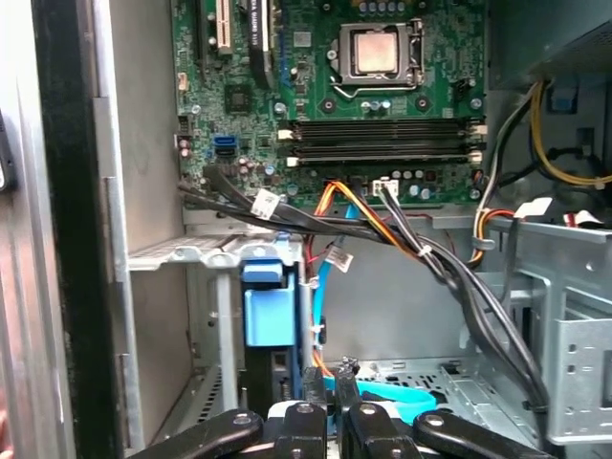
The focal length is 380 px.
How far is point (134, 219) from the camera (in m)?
0.224
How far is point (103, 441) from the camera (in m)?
0.161
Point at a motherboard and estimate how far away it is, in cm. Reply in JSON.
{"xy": [302, 95], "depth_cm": 30.0}
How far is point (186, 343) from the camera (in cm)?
31.4
